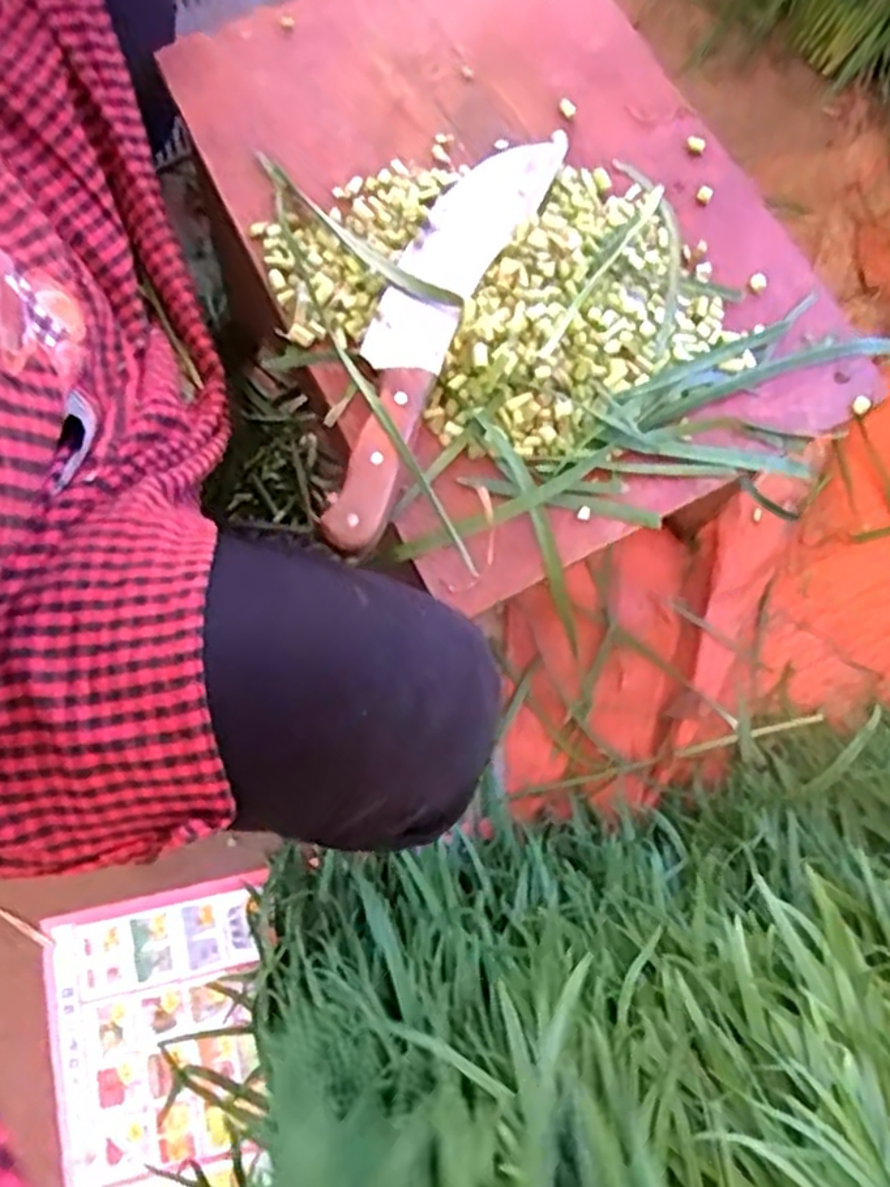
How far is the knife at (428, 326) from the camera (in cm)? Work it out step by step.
Edge pixels: (555, 132), (350, 552)
Real size across the view: about 28.4 cm
Size in pixels = sqrt((555 - 350)^2 + (552 - 132)^2) = 467 px
Focal length: about 900 px
Distance = focal length * real size / size in pixels = 900 * 28.4 / 467 = 54.7 cm
